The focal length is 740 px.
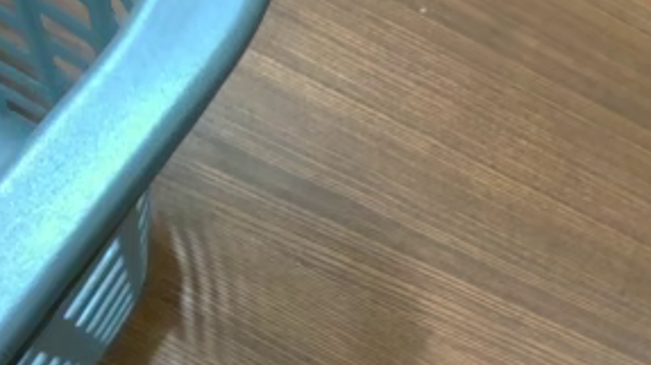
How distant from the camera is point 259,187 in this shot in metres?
0.402

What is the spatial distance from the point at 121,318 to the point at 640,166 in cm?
30.0

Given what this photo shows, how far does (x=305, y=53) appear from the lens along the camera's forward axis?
0.430 meters

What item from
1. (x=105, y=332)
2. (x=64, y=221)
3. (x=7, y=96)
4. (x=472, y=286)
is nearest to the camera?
(x=64, y=221)

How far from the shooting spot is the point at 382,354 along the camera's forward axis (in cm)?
37.8

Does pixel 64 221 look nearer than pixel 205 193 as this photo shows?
Yes

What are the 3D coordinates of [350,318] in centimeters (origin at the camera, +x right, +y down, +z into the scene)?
(1.4, 7.0, 38.3)

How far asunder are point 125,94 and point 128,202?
0.016 m

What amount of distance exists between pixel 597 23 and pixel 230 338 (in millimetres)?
296

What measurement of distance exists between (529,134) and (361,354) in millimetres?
162

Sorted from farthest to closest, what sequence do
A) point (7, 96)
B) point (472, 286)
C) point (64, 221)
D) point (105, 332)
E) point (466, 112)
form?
1. point (466, 112)
2. point (472, 286)
3. point (7, 96)
4. point (105, 332)
5. point (64, 221)

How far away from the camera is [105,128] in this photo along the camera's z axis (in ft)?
0.363

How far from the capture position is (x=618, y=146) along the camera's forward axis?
429 millimetres

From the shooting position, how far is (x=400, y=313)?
0.386 m

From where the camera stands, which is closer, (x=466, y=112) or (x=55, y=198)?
(x=55, y=198)

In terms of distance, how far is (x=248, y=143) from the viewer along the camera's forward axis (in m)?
0.409

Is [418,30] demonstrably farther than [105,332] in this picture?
Yes

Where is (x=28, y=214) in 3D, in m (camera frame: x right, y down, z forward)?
(-0.039, 0.004, 0.106)

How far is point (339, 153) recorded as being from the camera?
1.352ft

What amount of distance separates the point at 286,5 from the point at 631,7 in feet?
0.736

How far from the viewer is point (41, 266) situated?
104 millimetres

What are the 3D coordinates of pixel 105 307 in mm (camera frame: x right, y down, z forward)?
(-77, 45, 279)
